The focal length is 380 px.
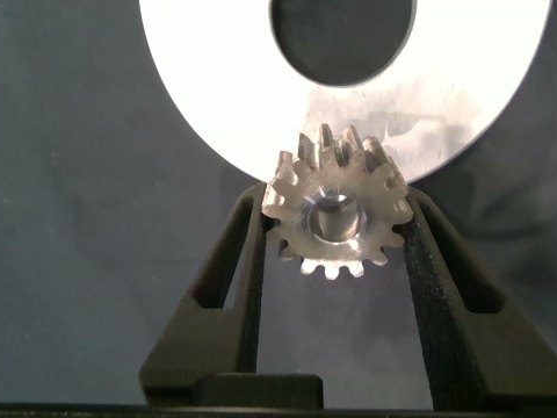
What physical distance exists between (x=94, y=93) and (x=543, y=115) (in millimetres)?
180

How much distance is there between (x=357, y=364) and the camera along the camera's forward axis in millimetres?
205

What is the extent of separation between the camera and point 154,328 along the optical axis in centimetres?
20.4

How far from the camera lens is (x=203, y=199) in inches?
6.69

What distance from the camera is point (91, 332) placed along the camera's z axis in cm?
20.9

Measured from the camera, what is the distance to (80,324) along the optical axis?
20.7 cm

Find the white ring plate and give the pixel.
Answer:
(475,93)

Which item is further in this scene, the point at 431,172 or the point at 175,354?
the point at 431,172

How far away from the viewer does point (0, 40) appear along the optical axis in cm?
14.9

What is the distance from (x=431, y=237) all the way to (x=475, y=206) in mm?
85

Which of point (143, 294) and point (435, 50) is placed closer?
point (435, 50)

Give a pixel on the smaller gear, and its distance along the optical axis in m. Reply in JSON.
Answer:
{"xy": [338, 221], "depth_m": 0.111}

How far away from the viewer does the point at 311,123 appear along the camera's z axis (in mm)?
147

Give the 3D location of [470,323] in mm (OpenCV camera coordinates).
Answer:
(38, 23, 72)

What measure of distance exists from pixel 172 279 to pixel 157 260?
0.012m

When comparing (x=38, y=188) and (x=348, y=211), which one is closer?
(x=348, y=211)

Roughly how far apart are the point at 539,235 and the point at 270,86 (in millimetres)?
139

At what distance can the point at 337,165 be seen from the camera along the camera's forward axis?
98 mm

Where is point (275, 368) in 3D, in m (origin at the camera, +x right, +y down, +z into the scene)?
(-0.001, 0.090, 0.212)
